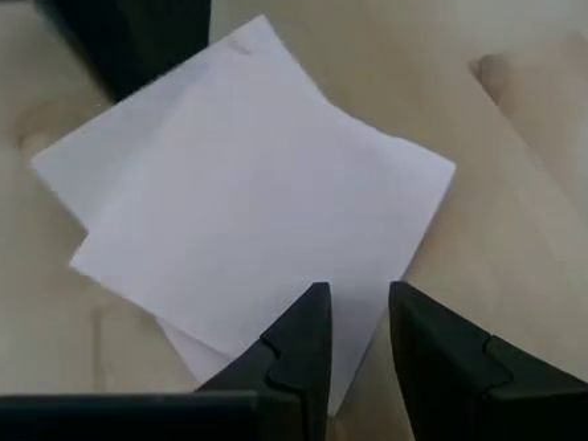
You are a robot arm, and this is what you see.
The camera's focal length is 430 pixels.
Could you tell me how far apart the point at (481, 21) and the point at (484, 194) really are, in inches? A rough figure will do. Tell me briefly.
3 inches

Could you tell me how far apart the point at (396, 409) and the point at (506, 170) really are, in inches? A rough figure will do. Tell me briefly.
3 inches

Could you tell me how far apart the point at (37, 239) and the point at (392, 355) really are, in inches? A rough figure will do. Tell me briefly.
4 inches

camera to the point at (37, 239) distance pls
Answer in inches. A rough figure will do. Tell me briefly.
Depth: 5 inches.

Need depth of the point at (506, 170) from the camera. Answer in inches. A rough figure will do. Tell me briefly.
Close to 5 inches.

